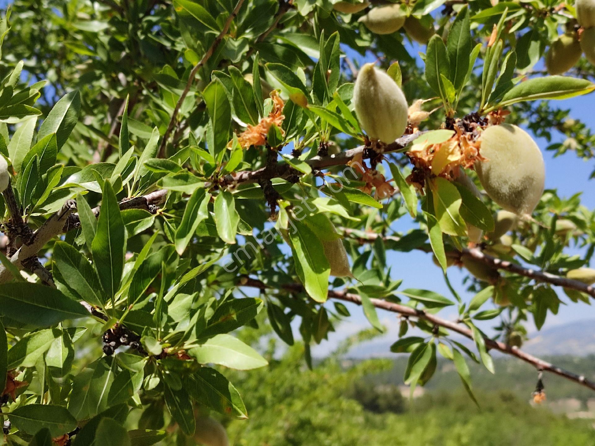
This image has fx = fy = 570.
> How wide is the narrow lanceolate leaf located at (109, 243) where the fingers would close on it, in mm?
The real-world width of the narrow lanceolate leaf located at (109, 243) is close to 13 millimeters.
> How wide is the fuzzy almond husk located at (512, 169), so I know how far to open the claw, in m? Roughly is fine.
The real width of the fuzzy almond husk located at (512, 169) is roughly 0.03 meters.
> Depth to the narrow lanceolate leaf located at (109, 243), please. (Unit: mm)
Seen from the camera, the narrow lanceolate leaf located at (109, 243) lies at a depth of 219 millimeters.
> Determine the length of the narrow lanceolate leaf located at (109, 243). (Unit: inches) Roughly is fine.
In the real world, the longest dimension of the narrow lanceolate leaf located at (109, 243) is about 2 inches.
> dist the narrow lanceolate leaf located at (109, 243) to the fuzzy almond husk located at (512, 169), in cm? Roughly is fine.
The segment joining the narrow lanceolate leaf located at (109, 243) and the fuzzy almond husk located at (512, 169) has a length of 16 centimeters.
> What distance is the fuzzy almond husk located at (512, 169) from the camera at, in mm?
The range from the camera to the fuzzy almond husk located at (512, 169) is 233 millimeters.
